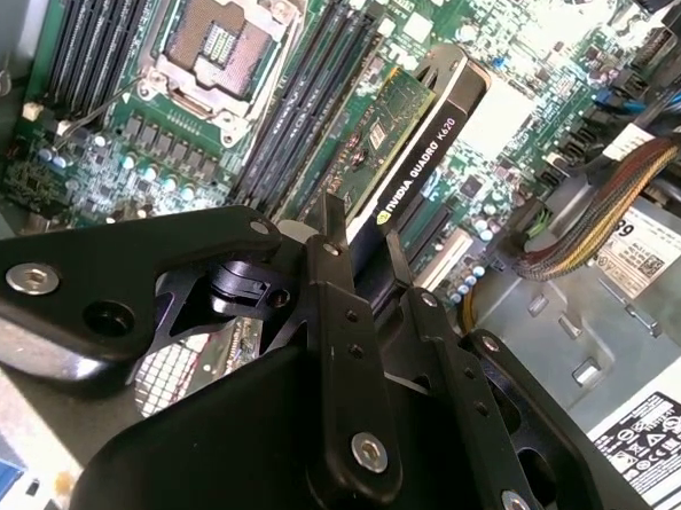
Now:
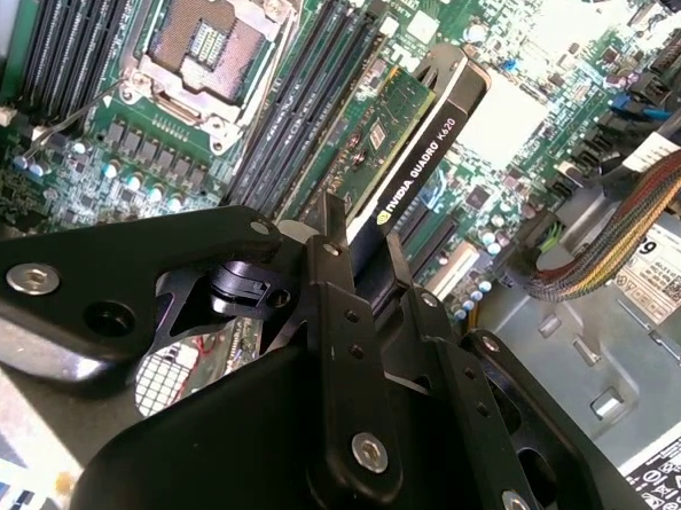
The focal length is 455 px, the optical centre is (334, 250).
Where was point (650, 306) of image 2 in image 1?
[627, 283]
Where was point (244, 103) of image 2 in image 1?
[253, 99]
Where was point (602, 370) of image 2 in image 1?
[583, 342]
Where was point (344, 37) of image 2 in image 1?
[345, 37]
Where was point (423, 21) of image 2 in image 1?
[418, 22]
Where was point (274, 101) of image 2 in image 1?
[280, 97]
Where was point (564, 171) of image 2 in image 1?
[552, 161]
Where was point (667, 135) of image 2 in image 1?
[643, 126]
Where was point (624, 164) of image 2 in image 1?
[604, 153]
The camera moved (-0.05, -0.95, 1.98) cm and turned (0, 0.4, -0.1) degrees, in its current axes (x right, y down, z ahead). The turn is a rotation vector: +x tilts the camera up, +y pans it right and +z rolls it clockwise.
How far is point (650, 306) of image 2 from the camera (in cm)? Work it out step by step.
Match in image 1: (627, 283)
Lens distortion: small
Corrected for the turn = (627, 283) rotated by (0, -0.4, 0.1) degrees = (622, 283)
Parallax in x = 622 - 650 = -28 px
Pixels from centre = 622 - 334 = 288 px
Depth = (focal length * move right - pixels from centre * move ahead) / parallax = (455 * (-0.05) - 288 * 1.98) / (-28) = (-22.75 - 570.24) / (-28) = -592.99 / (-28) = 21.2 cm
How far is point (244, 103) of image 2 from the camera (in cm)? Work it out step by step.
Match in image 1: (253, 99)
Lens distortion: small
Corrected for the turn = (253, 99) rotated by (0, -0.4, 0.1) degrees = (250, 99)
Parallax in x = 250 - 244 = 6 px, too small to triangulate
Estimated depth ≈ 25.3 cm
